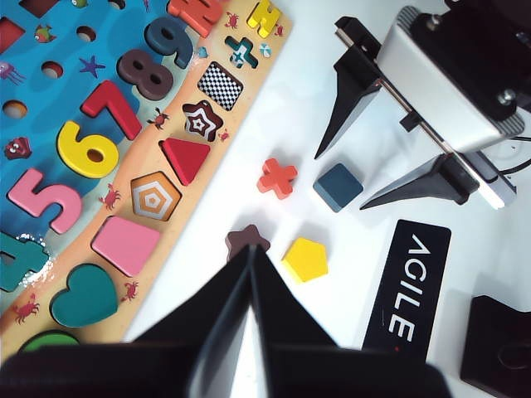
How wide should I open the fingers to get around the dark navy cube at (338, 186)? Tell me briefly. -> My estimate is 35 millimeters.
